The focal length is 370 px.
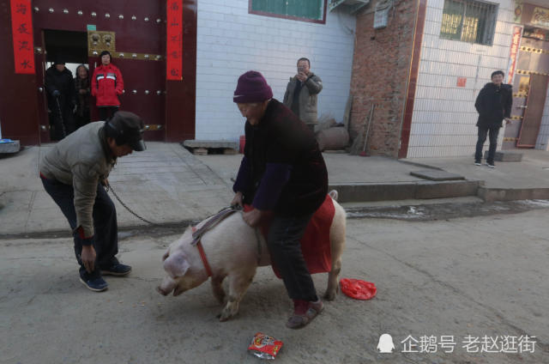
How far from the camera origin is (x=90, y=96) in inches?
303

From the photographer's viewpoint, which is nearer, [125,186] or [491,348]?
[491,348]

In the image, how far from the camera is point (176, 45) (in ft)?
25.2

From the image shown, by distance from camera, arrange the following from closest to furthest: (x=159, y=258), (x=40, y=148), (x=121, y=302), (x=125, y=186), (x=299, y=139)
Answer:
(x=299, y=139)
(x=121, y=302)
(x=159, y=258)
(x=125, y=186)
(x=40, y=148)

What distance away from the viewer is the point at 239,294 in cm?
245

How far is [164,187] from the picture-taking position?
5.42 m

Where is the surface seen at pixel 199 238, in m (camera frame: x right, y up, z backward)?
(-0.48, -0.36, -2.40)

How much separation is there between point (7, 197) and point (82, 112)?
3729mm

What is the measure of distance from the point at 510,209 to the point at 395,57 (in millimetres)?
4230

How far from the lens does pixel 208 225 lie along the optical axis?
2441mm

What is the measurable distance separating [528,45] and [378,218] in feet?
28.2

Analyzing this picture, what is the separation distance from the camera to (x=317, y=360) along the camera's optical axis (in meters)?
2.12

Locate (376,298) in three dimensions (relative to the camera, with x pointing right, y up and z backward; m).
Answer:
(0.78, -0.89, -2.86)

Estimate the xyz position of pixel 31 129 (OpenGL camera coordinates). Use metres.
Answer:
(-4.58, 0.99, -7.04)

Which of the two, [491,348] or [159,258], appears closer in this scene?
[491,348]

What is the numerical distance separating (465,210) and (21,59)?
26.6 ft

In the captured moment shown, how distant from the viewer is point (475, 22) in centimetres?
882

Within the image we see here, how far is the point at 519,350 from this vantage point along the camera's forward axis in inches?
89.7

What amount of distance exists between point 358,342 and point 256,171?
1275mm

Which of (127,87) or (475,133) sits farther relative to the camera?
(475,133)

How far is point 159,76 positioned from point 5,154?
325 centimetres

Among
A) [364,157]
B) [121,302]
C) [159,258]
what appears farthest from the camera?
[364,157]

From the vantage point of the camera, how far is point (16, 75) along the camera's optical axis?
6.81 meters
